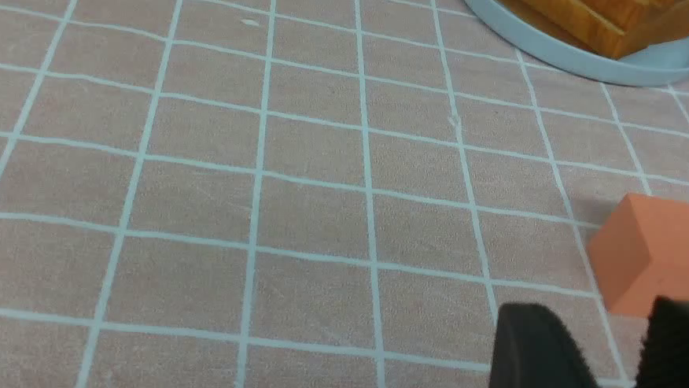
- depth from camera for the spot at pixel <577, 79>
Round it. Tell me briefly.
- 42 centimetres from the camera.
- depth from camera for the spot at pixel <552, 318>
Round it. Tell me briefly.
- 11 centimetres from the camera.
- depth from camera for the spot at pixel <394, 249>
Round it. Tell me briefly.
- 29 centimetres from the camera.
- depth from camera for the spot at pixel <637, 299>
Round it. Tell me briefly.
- 29 centimetres from the camera.
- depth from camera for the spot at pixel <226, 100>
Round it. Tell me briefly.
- 33 centimetres from the camera.
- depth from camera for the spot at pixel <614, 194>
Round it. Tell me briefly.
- 35 centimetres from the camera.
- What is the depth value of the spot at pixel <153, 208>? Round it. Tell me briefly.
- 27 centimetres.
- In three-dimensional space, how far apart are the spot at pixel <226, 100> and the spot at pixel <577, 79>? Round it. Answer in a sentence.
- I get 21 centimetres.
